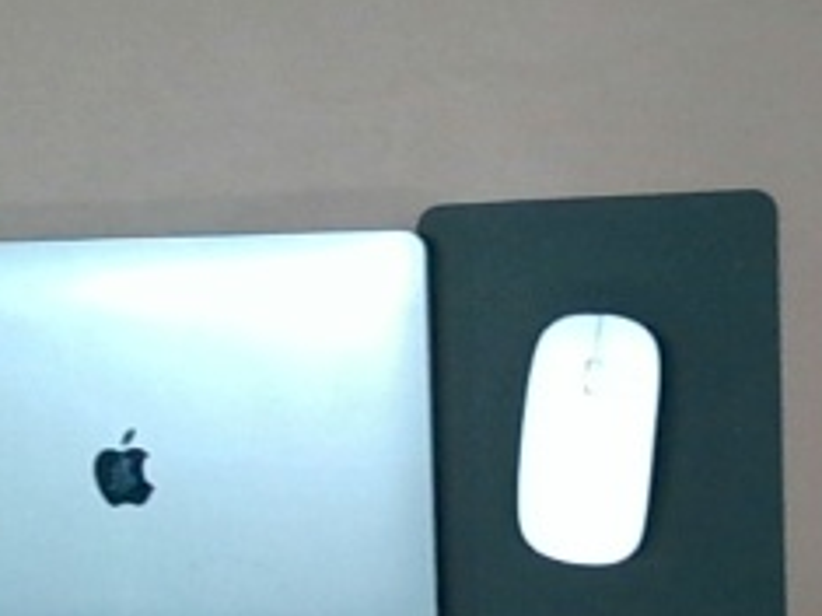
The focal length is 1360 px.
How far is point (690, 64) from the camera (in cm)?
59.8
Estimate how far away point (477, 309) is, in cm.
62.2
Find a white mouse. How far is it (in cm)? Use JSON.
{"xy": [592, 383], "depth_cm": 60.4}
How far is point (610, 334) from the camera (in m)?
0.605
